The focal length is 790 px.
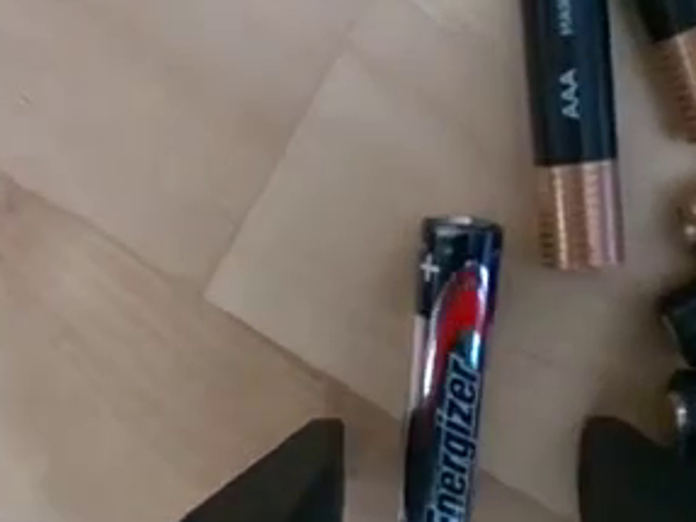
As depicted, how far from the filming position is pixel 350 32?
0.093 m

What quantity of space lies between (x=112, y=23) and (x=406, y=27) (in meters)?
0.035

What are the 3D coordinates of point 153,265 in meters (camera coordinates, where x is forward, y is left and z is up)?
(0.100, 0.024, -0.001)

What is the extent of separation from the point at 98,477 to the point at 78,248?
3.1 centimetres

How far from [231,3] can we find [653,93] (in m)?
0.050

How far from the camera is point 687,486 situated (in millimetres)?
76

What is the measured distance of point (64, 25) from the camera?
0.097 metres

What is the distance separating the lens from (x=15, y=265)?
0.103 metres

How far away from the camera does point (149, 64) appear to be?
9.6 cm

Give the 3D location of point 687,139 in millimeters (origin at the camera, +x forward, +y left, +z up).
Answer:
(89, -39, 14)

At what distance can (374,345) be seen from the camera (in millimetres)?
98

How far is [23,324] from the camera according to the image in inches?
4.09

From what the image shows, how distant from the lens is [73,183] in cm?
10.0

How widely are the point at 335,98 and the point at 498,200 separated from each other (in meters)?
0.023

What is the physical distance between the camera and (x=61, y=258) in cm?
10.2

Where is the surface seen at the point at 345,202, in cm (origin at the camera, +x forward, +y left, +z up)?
(9.6, 0.0, 0.7)

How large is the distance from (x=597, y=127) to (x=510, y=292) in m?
0.022
